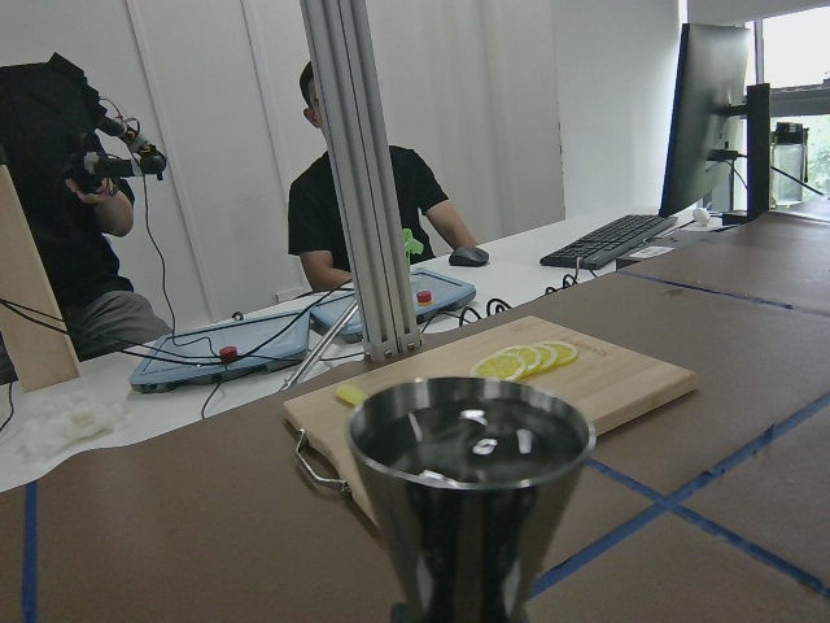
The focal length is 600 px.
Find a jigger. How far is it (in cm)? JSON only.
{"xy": [471, 461], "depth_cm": 17.8}
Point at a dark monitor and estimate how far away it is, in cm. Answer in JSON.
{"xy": [710, 107], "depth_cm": 111.8}
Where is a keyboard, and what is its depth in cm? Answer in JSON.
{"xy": [615, 239], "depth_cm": 141.9}
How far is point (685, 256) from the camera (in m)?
0.95
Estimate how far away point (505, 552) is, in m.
0.15
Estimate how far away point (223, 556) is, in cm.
43.6
